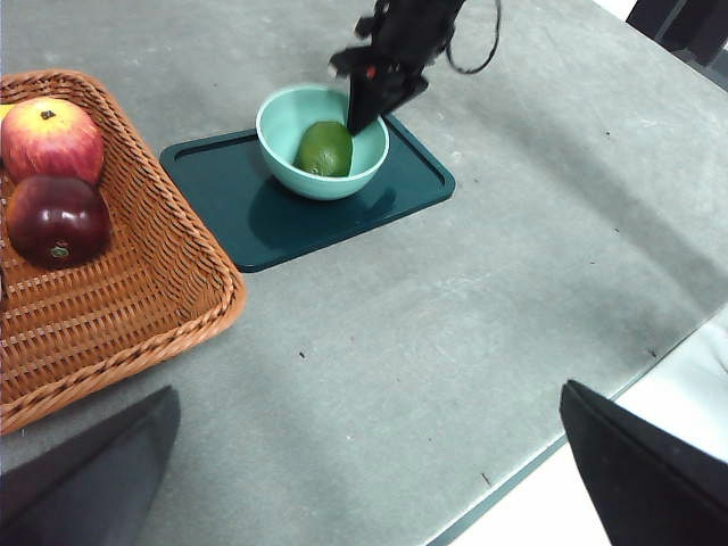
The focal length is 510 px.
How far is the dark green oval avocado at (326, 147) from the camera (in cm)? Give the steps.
Physical size: about 4.8 cm
Opposite edges: (301, 142), (352, 154)
Apparent size = sqrt((352 - 301)^2 + (154 - 142)^2) = 52 px
Distance = focal length * physical size / apparent size = 510 * 4.8 / 52 = 47.1 cm
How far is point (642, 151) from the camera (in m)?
0.696
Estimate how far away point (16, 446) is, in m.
0.310
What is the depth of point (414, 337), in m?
0.425
